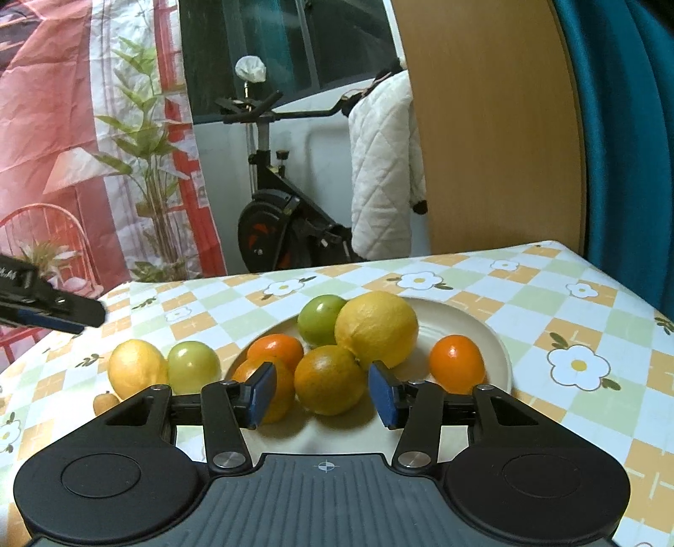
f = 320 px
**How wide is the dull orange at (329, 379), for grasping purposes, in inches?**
1.7 in.

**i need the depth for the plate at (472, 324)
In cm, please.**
21.7 cm.

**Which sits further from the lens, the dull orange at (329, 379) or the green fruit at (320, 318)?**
The green fruit.

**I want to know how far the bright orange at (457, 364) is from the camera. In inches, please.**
6.9 in.

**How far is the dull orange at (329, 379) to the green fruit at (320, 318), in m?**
0.076 m.

